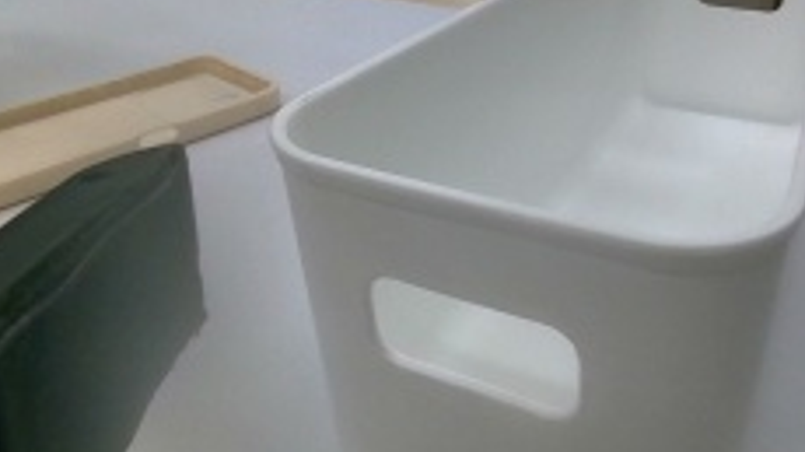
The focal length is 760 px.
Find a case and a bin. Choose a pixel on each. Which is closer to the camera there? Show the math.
Case: at (68, 134), depth ~ 36.2 cm
Bin: at (579, 226), depth ~ 11.4 cm
Depths: 11.4 < 36.2
Answer: bin
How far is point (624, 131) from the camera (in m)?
0.36
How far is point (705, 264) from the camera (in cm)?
10.9
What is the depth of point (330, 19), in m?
0.53
